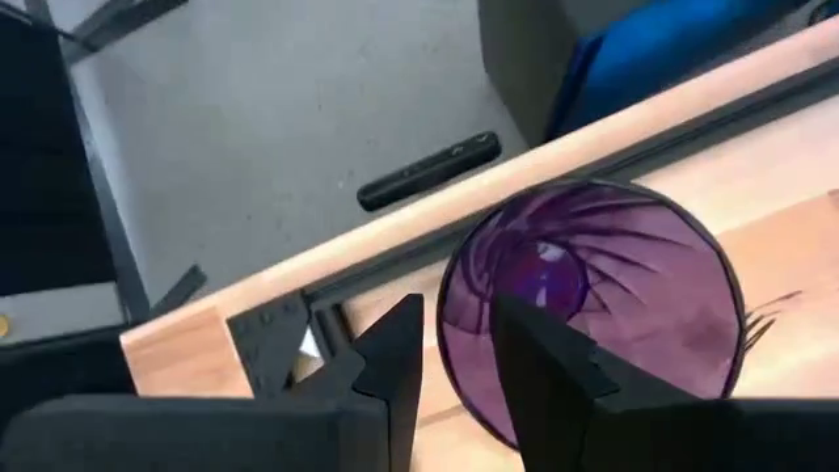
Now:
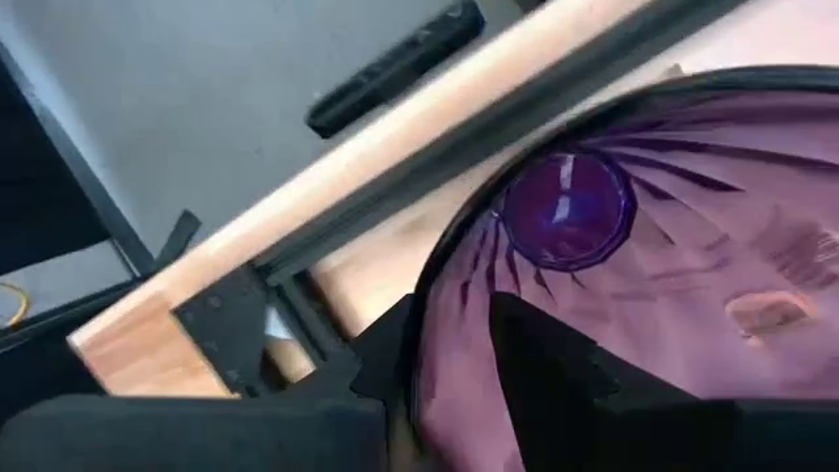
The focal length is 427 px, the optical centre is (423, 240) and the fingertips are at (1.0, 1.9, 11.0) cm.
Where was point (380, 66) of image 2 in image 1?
[419, 166]
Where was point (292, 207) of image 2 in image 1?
[340, 254]
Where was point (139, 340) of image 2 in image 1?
[182, 346]
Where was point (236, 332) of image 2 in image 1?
[276, 345]
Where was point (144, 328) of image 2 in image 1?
[191, 335]
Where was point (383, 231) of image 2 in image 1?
[406, 283]
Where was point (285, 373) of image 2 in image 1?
[297, 378]
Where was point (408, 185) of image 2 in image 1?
[431, 250]
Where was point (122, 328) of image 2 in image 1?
[170, 333]
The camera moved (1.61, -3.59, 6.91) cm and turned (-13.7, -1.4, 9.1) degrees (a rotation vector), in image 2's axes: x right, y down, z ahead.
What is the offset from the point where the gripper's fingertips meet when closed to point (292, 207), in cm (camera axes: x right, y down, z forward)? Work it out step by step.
Same point in image 1: (340, 254)
Lens distortion: small
With the camera's turn undone = (340, 254) rotated by (13.7, 1.4, -9.1) degrees = (345, 164)
Parallax in x = 345 - 292 = 53 px
Pixels from centre = 345 - 423 = -78 px
Depth = (focal length × move right - pixels from centre × move ahead) / parallax = (427 × 1.61 - (-78) × 6.91) / 53 = (687.47 - (-538.98)) / 53 = 1226.45 / 53 = 23.1 cm
Right of the camera = (x - centre x) × depth / focal length = (292 - 423) × 23.1 / 427 = -7.1 cm
Down from the camera = (y - centre y) × depth / focal length = (207 - 240) × 23.1 / 427 = -1.8 cm
Offset = (right, down, depth) - fingertips = (-7.1, -1.8, 23.1) - (1.0, 1.9, 11.0) = (-8.1, -3.7, 12.1) cm
Would the fingertips close on that exact spot? no
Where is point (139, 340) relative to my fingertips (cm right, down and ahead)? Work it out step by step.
Same point in image 1: (182, 346)
Lens distortion: small
With the camera's turn undone = (182, 346) rotated by (13.7, 1.4, -9.1) degrees = (215, 275)
Parallax in x = 215 - 139 = 76 px
Pixels from centre = 215 - 423 = -208 px
Depth = (focal length × move right - pixels from centre × move ahead) / parallax = (427 × 1.61 - (-208) × 6.91) / 76 = (687.47 - (-1437.28)) / 76 = 2124.75 / 76 = 28.0 cm
Right of the camera ≈ -18.9 cm
Down from the camera ≈ 6.6 cm
Offset = (right, down, depth) - fingertips = (-18.9, 6.6, 28.0) - (1.0, 1.9, 11.0) = (-19.9, 4.7, 17.0) cm
Would the fingertips close on that exact spot? no
